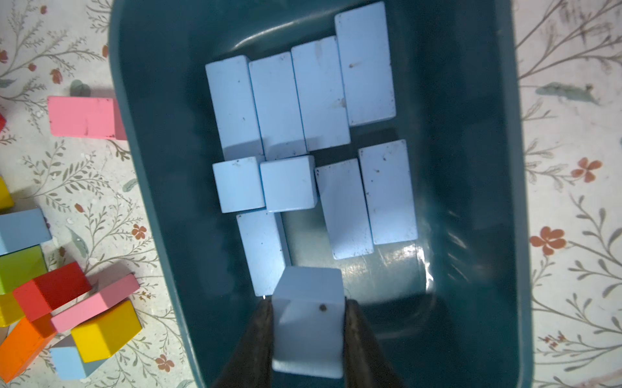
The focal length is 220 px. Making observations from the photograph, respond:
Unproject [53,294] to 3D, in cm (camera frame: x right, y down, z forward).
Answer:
(-21.6, 8.3, 18.4)

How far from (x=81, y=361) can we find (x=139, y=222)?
116 mm

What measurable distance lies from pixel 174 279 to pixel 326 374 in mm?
85

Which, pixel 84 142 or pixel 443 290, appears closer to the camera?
pixel 443 290

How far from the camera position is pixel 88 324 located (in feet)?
0.580

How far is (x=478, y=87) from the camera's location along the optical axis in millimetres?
90

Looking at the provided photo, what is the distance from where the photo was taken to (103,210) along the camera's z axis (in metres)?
0.194

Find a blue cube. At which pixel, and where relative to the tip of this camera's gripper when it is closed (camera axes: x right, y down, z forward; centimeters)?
(307, 322), offset (-0.1, -0.2, -1.0)

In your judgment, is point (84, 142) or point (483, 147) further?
point (84, 142)

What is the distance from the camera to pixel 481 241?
0.351ft

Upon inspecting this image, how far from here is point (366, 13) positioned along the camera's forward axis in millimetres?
124

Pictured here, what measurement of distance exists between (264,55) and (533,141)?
182mm

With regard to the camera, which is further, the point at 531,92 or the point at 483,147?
the point at 531,92

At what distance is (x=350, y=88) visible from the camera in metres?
0.131

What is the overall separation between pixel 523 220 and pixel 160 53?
0.183m

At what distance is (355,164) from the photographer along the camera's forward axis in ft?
0.453

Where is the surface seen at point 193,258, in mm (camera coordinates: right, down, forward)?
(-66, 37, 125)

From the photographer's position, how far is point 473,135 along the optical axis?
99mm
